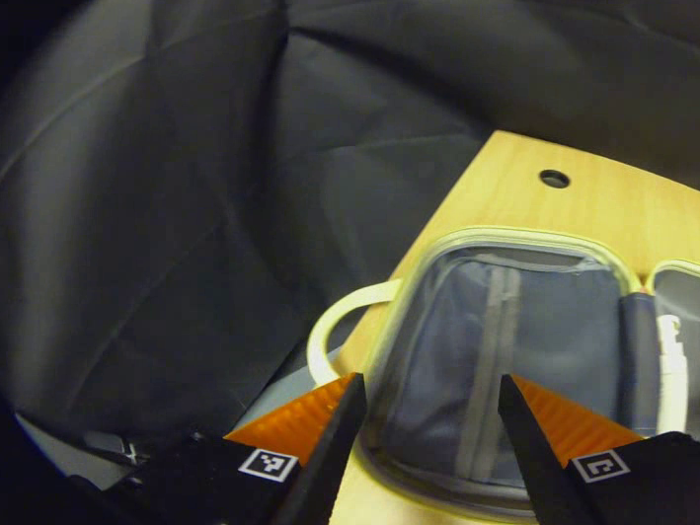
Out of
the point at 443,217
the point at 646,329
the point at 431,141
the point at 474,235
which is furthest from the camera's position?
the point at 431,141

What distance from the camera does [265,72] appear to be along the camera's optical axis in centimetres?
53.1

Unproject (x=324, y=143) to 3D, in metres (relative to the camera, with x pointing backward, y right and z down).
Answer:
(-0.648, -0.068, -0.291)

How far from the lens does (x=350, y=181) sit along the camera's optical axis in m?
0.706

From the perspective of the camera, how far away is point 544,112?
1.384ft

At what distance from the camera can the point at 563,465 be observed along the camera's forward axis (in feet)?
0.188

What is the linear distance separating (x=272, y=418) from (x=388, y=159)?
2.086 feet

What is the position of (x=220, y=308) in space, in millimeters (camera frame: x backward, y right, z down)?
(-726, -323, 125)

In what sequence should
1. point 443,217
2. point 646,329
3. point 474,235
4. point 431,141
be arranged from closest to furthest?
point 646,329 < point 474,235 < point 443,217 < point 431,141

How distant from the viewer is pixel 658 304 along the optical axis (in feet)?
0.766

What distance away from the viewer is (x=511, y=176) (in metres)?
0.458

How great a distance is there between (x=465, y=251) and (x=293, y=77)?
53.7cm

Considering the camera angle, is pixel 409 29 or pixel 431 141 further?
pixel 431 141

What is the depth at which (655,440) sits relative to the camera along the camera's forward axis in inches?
1.76

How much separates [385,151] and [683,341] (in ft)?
2.146

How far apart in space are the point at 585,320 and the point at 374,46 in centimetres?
59.6

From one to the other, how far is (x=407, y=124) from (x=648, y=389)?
0.638m

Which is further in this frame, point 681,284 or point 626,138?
point 626,138

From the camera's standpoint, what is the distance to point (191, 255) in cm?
61.9

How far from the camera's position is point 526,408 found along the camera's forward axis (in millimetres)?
98

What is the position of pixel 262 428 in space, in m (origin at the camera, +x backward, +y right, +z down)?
(-0.100, -0.037, 0.068)

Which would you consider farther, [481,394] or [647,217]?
[647,217]

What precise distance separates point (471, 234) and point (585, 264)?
5.26 inches
